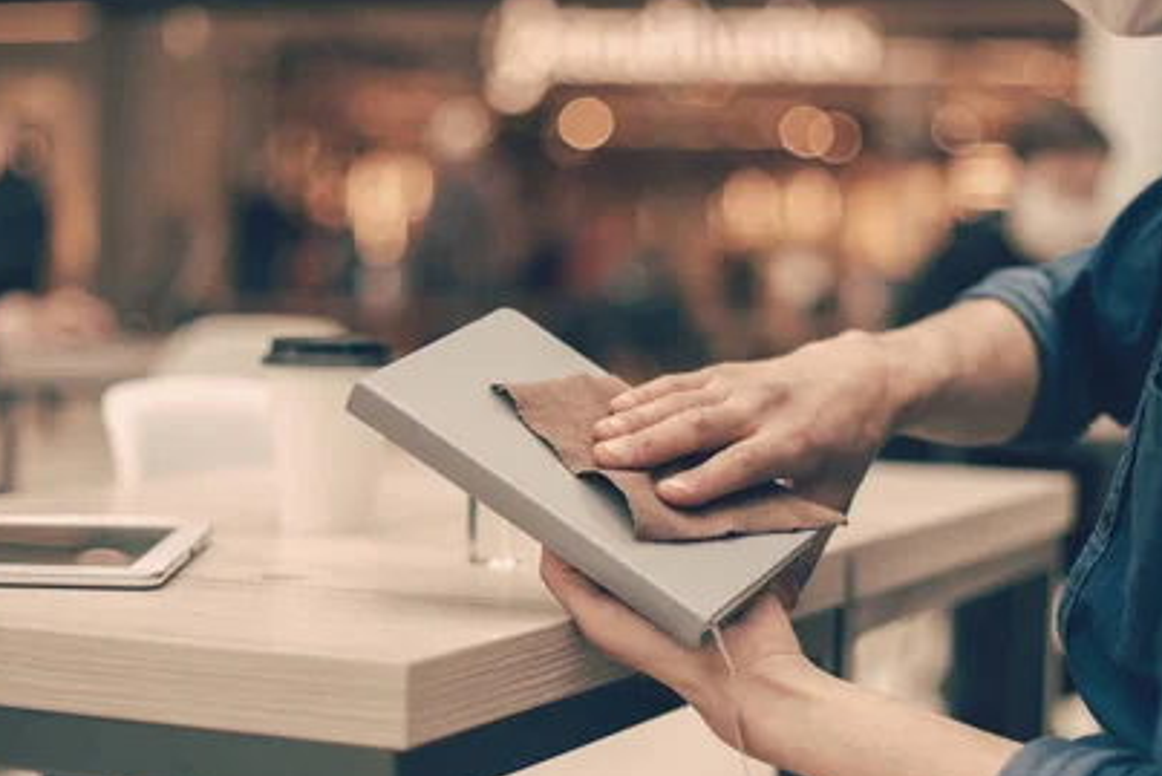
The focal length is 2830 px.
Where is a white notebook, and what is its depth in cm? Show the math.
Location: (540, 488)
Edge pixels: (396, 362), (742, 604)
Apparent span = √((742 - 396)² + (604 - 362)²) = 422 px
True span ≈ 19.3 cm
Depth = focal length × true span / apparent span = 2830 × 19.3 / 422 = 129.4 cm
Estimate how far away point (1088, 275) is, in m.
1.574
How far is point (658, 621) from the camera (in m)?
1.263
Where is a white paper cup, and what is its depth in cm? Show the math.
Location: (324, 434)
Edge pixels: (318, 338), (327, 532)
Apparent span = √((327 - 318)² + (532 - 338)²) = 194 px
True span ≈ 11.1 cm
Depth = focal length × true span / apparent span = 2830 × 11.1 / 194 = 161.9 cm
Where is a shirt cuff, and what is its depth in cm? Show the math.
Location: (1042, 330)
Edge pixels: (1016, 269), (1053, 437)
Apparent span = √((1053 - 1016)² + (437 - 269)²) = 172 px
True span ≈ 9.7 cm
Depth = focal length × true span / apparent span = 2830 × 9.7 / 172 = 159.6 cm
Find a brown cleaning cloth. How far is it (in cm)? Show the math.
Location: (650, 514)
Edge pixels: (494, 388), (834, 526)
Apparent span = √((834 - 494)² + (526 - 388)²) = 367 px
True span ≈ 17.4 cm
Depth = focal length × true span / apparent span = 2830 × 17.4 / 367 = 134.2 cm
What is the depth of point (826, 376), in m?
1.433
